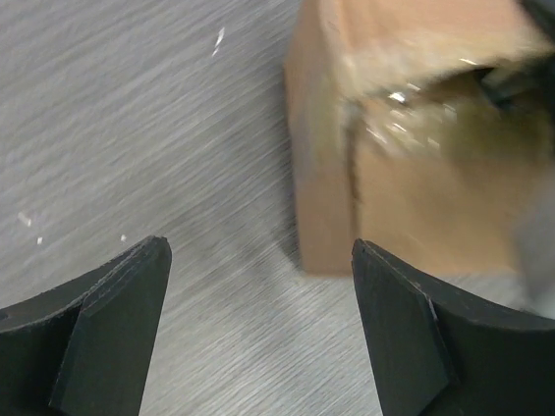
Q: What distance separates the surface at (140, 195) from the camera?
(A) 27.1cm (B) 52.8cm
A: A
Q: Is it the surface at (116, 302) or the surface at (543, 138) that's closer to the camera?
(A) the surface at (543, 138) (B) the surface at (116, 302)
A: B
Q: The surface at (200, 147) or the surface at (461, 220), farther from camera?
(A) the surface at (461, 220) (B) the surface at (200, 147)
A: B
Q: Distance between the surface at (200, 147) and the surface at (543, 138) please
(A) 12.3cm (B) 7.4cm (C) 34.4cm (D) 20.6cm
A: D
